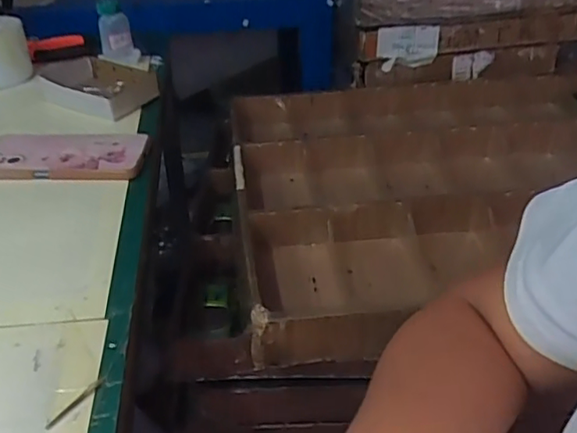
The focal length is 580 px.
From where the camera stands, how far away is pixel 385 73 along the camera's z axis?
2.800ft

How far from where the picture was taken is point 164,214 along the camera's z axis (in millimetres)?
1132

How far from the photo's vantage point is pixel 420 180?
743 millimetres

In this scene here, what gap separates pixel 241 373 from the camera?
0.52 meters

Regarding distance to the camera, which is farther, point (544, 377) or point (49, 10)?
point (49, 10)

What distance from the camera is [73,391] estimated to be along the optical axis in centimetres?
34.4

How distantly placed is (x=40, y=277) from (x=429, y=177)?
19.42 inches

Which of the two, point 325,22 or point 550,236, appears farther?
point 325,22

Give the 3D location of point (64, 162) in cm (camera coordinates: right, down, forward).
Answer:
(-21.1, -5.0, 53.7)

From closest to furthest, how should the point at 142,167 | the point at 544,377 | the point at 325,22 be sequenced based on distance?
1. the point at 544,377
2. the point at 142,167
3. the point at 325,22

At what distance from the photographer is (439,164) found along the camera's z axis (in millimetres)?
743

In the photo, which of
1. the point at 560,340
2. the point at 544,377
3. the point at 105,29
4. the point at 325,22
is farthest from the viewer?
the point at 325,22

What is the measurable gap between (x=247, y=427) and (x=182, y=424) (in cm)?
6.1

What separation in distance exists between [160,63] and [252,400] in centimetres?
45.9

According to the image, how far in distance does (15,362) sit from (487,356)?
0.28 metres

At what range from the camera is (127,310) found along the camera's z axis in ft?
1.31

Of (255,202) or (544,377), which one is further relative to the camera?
(255,202)

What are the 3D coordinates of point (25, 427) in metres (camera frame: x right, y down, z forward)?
(-0.149, 0.119, 0.325)

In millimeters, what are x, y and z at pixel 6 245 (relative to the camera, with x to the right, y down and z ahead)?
(-225, 23, 455)

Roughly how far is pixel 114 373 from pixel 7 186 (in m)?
0.26

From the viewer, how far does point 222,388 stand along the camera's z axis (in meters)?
0.53

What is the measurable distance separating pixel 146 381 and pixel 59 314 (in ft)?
1.82

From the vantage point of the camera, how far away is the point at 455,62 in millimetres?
869
